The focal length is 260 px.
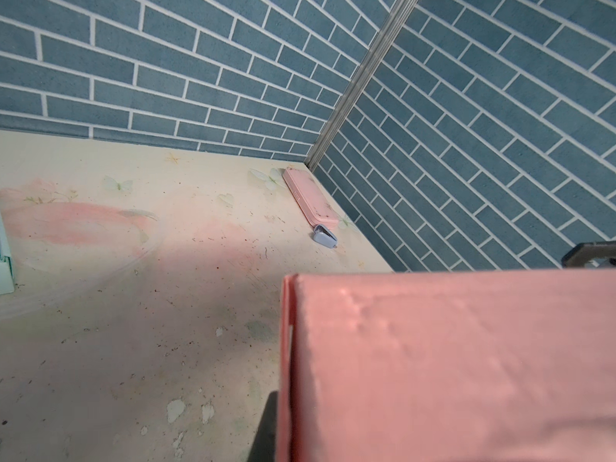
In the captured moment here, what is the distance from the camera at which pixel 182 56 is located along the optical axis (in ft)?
1.60

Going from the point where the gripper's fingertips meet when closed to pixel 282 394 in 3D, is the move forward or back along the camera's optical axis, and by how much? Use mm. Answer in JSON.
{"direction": "back", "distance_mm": 32}

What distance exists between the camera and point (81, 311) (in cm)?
27.0

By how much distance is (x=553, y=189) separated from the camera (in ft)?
1.96

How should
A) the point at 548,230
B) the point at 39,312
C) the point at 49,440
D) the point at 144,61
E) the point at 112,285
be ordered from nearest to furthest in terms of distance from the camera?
1. the point at 49,440
2. the point at 39,312
3. the point at 112,285
4. the point at 144,61
5. the point at 548,230

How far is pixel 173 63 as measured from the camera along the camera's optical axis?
1.602ft

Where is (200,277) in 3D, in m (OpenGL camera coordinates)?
(-0.168, -0.068, -0.386)

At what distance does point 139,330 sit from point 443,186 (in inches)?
29.17

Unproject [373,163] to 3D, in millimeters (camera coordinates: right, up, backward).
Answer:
(197, 191, -842)

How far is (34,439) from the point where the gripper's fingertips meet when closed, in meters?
0.27

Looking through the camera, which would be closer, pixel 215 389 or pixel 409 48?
pixel 215 389

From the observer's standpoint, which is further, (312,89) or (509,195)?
(312,89)

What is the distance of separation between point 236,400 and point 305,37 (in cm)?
69.7

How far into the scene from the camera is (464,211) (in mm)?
701

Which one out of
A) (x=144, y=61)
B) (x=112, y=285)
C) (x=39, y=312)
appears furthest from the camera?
(x=144, y=61)

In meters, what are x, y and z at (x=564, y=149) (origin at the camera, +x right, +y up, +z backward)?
(0.514, 0.149, -0.584)

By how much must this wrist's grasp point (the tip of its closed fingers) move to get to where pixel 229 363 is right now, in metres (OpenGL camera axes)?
(-0.096, -0.105, -0.233)

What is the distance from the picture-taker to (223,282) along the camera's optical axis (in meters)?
0.40

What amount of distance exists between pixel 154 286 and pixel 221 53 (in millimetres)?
447

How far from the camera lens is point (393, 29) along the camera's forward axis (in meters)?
0.76

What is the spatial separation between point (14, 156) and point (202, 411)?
432 millimetres

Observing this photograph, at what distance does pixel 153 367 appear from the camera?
27.3 centimetres

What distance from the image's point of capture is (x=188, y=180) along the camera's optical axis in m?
0.52

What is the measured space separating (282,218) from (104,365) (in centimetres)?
42.5

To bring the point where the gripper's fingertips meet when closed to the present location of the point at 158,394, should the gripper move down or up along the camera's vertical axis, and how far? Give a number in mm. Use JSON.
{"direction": "down", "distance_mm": 109}

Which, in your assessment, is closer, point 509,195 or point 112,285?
point 112,285

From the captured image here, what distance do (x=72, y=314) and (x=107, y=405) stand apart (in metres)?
0.10
